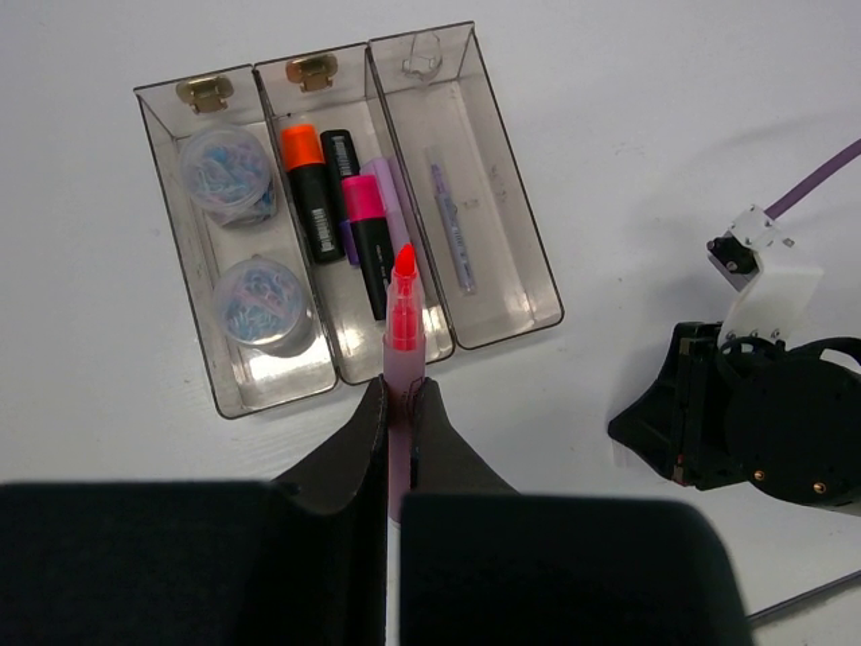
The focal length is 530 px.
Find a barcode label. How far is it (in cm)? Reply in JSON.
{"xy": [324, 232], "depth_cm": 39.1}
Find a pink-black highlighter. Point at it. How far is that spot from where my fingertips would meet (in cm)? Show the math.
Where the fingertips would meet: pixel (407, 389), depth: about 14.9 cm
Pink-black highlighter: pixel (366, 209), depth: about 37.8 cm
Forward = object depth - fingertip depth = 37.8 - 14.9 = 22.9 cm
Right of the fingertips: about -3.9 cm
Down from the fingertips: about -10.2 cm
Straight-line distance = sqrt(forward^2 + right^2 + down^2) = sqrt(22.9^2 + (-3.9)^2 + (-10.2)^2) = 25.4 cm
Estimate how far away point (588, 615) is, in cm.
2.8
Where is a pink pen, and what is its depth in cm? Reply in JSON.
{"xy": [405, 329], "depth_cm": 13.4}
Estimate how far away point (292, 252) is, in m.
0.403
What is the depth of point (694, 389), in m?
0.305
